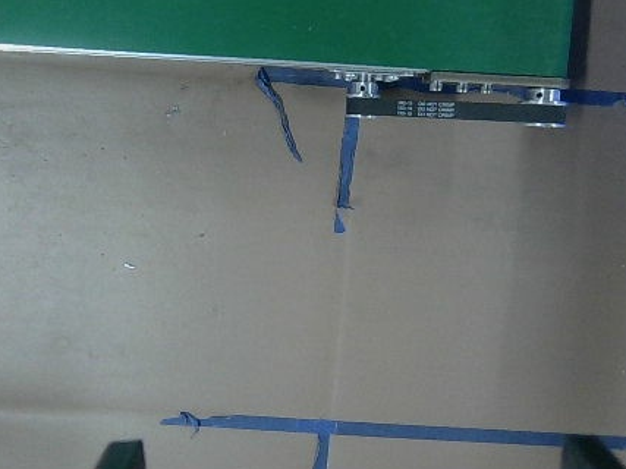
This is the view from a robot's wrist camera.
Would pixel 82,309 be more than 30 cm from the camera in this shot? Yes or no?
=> Yes
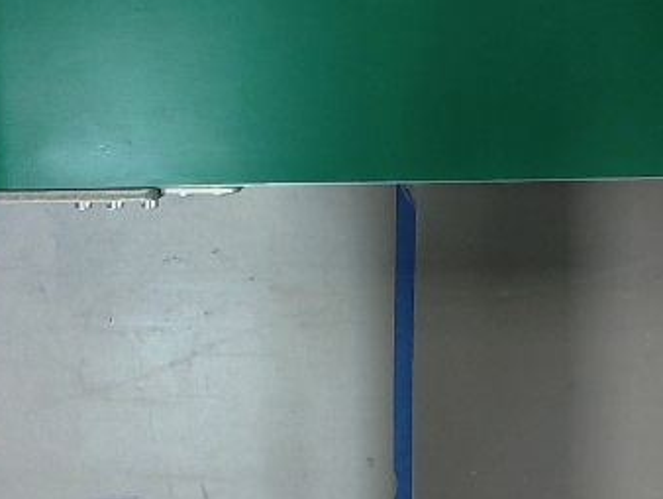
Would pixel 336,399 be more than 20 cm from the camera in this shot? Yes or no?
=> Yes
